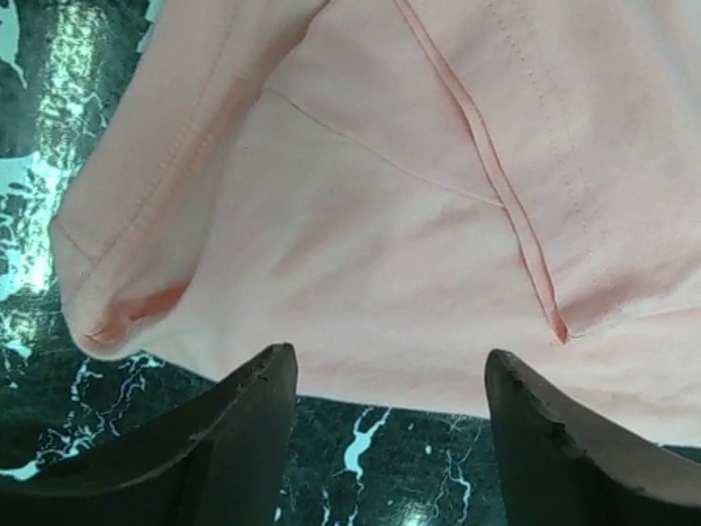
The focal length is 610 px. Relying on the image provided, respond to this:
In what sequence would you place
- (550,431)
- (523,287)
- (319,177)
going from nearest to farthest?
(550,431)
(319,177)
(523,287)

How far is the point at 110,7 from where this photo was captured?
0.178m

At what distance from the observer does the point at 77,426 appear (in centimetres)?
22.0

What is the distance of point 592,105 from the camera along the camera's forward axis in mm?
213

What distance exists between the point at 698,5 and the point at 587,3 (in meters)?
0.044

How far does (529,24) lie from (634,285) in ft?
0.365

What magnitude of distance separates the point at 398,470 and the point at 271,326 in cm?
8.7

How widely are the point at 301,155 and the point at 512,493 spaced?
0.126 meters

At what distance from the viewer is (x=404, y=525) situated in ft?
0.868

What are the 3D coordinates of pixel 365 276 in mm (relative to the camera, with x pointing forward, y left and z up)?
(220, -6, -5)

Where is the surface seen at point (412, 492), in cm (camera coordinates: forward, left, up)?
(25.9, -2.7, -10.0)

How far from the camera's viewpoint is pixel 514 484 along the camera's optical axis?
0.118 m

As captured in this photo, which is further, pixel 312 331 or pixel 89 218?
pixel 312 331

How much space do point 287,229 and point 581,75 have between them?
11.5cm

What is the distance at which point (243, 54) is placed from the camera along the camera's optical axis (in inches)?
7.42

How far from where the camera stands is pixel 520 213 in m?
0.223

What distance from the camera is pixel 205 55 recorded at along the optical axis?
0.187 metres

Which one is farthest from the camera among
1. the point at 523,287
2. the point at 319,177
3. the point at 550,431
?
the point at 523,287

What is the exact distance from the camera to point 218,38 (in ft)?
0.610

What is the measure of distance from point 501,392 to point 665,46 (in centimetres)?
15.3

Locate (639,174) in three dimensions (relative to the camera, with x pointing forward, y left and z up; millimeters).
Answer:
(226, -110, 34)

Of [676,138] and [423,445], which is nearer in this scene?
[676,138]

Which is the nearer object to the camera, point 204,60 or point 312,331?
point 204,60
